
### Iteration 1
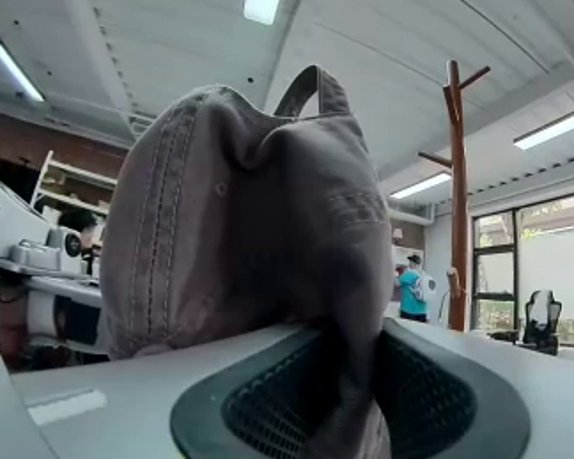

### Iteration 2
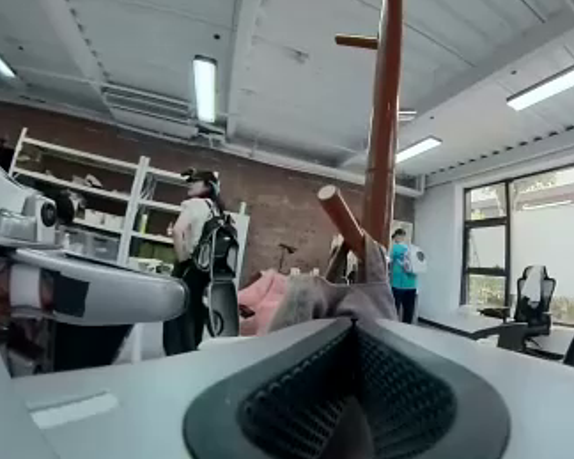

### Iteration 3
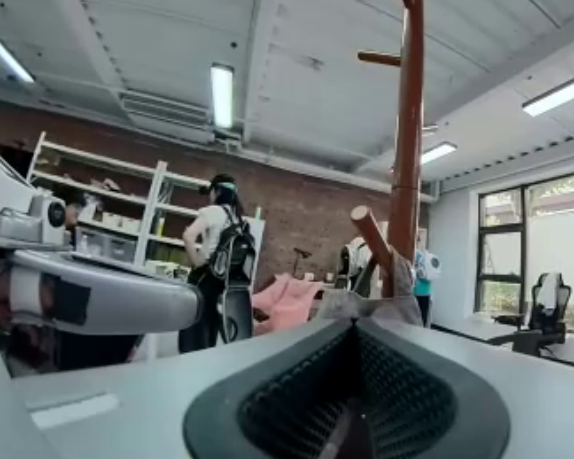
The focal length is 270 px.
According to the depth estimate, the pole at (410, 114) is 0.9 ft from the camera.
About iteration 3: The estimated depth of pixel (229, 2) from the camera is 5.6 ft.
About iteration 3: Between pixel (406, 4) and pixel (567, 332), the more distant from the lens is pixel (567, 332).
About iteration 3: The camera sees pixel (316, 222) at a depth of 15.3 ft.
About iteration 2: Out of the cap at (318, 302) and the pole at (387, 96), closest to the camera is the cap.
